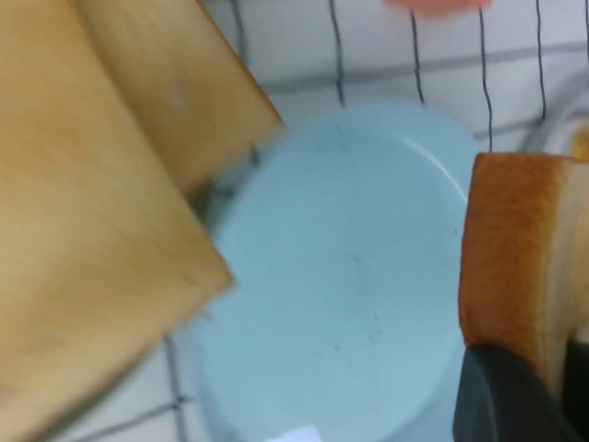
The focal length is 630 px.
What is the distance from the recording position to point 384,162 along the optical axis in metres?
0.297

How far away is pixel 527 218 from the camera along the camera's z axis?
0.101 meters

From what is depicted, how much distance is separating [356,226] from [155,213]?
0.133 metres

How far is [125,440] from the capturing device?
9.04 inches

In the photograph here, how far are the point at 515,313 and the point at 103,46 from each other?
13.8 cm

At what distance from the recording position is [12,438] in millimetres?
154

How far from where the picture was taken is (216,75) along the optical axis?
20.3cm

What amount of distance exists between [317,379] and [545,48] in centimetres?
23.3

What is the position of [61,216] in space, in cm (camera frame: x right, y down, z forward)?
(-5.8, -0.1, 15.8)

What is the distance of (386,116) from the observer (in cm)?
28.3

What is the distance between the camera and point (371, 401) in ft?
0.987

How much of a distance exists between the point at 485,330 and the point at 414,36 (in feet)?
0.750

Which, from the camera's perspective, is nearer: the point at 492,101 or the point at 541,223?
the point at 541,223

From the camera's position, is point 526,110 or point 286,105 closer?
point 286,105

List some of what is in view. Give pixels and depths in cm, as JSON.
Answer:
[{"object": "light-blue plate", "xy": [335, 257], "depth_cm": 28.2}]

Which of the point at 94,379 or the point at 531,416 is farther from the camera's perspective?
the point at 94,379

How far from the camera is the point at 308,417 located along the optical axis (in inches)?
10.92

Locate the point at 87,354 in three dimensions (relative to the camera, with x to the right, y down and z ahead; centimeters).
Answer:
(-5.4, 3.5, 16.4)
